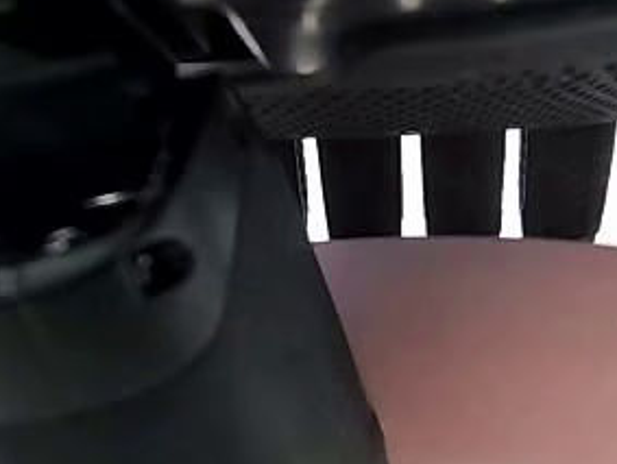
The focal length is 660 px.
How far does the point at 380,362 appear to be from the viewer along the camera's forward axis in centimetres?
8.5

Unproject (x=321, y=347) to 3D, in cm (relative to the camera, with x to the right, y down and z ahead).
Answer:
(0.1, 1.2, 6.6)

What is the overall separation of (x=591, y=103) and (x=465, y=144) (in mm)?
46

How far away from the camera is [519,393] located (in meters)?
0.08

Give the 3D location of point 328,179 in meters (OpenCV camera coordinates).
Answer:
(0.004, -0.010, 0.130)

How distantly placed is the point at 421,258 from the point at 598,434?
0.03m

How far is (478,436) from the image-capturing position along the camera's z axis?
0.267 ft

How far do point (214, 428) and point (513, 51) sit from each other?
0.04 metres

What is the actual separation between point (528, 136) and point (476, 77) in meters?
0.05

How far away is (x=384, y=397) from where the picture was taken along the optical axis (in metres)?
0.09

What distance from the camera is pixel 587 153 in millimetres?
108

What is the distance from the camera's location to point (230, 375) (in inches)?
2.19

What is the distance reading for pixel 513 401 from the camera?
81 mm

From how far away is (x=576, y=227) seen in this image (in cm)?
12.3

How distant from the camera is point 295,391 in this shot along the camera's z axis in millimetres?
61

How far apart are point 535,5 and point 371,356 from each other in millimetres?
49

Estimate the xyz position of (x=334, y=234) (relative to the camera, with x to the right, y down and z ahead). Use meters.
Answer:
(0.006, 0.001, 0.145)
